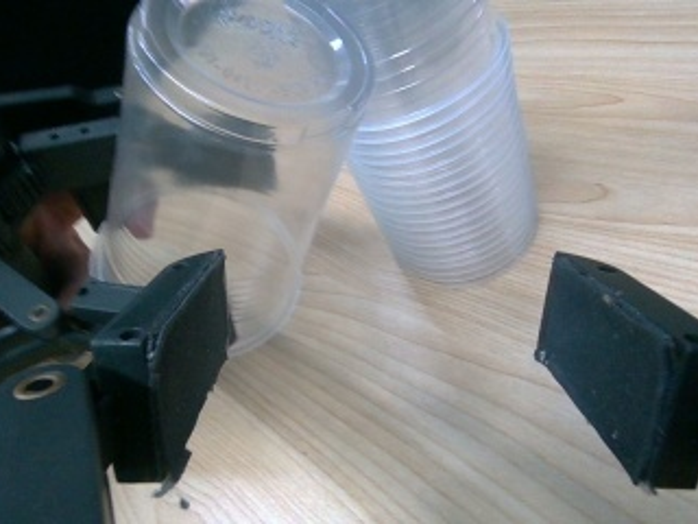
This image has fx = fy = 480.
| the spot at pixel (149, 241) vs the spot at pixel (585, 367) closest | The spot at pixel (585, 367) |
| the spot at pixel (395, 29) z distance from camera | 13 cm |
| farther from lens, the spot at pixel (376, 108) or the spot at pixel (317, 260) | The spot at pixel (317, 260) |
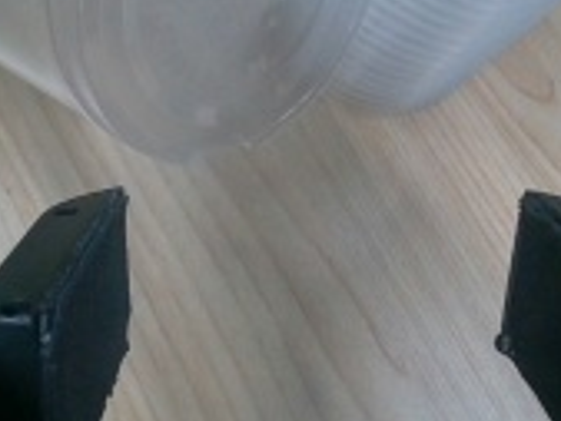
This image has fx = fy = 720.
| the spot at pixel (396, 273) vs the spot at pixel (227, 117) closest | The spot at pixel (227, 117) |
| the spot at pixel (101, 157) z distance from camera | 20 cm |
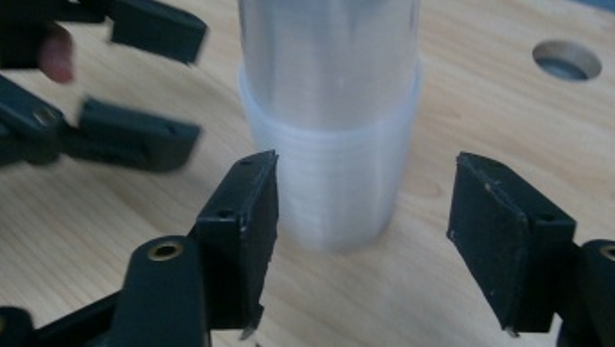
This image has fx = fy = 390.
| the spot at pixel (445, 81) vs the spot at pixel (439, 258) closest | The spot at pixel (439, 258) |
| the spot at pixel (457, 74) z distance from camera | 28 cm |
